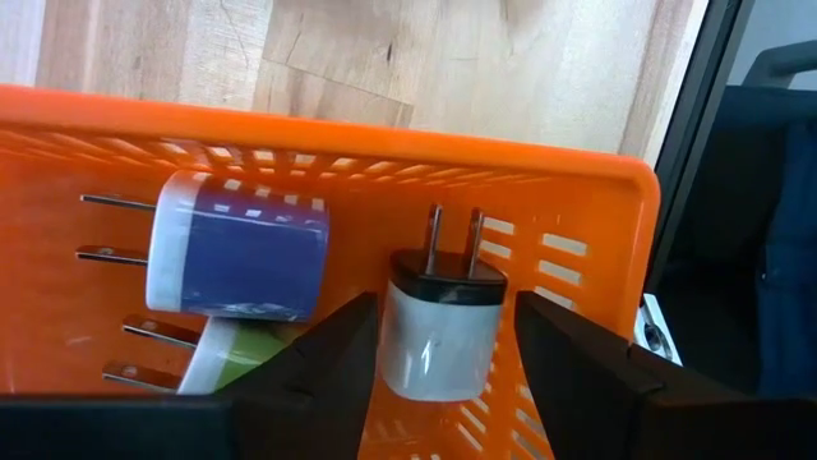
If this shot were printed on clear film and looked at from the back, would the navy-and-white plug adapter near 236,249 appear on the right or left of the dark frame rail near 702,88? right
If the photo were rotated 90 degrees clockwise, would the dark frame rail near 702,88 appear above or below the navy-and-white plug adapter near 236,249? below
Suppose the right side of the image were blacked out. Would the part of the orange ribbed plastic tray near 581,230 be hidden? yes
